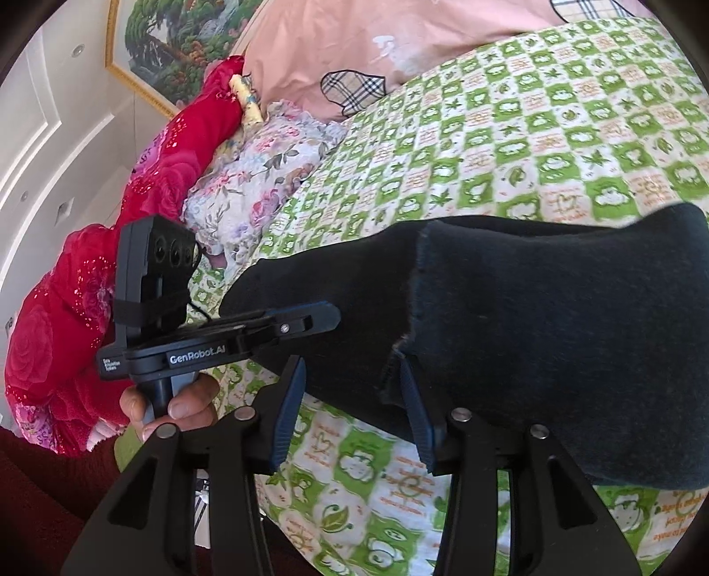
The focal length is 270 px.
### Looking at this photo, what's the depth of the spot at pixel (213, 256)? In millimetres, please. Tell me briefly.
Roughly 607 mm from the viewpoint.

### Is the floral pillow at pixel (262, 177) nearer than 1200 mm to the camera or not? Reply YES or NO.
YES

### What's the range from the camera to the spot at pixel (177, 215)? In millimetres, please. Tell me briefly.
The camera is 510 mm from the spot at pixel (177, 215).

### What is the distance between the camera and the spot at pixel (545, 391)? In millimetres, please. Tell me briefly.
Looks like 90 mm.

### camera to the spot at pixel (315, 504) distance pls
In millimetres, please. Tell me briefly.
It's about 147 mm away.

### Depth reading at the spot at pixel (496, 370)? In millimetres, please. Tell me briefly.
I'd estimate 108 mm.

### what is distance of the spot at pixel (422, 208) to the camera
In millimetres, please. Tell me briefly.
I'd estimate 261 mm.

